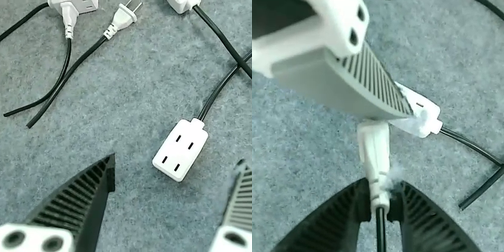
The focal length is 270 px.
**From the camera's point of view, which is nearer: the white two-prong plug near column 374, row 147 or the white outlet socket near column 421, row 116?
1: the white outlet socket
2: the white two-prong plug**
2

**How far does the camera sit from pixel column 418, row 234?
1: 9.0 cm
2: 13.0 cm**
1

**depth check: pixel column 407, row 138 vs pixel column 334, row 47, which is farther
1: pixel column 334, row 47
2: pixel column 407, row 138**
2

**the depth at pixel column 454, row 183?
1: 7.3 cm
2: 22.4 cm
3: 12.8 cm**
2

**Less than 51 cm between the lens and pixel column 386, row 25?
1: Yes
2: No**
1

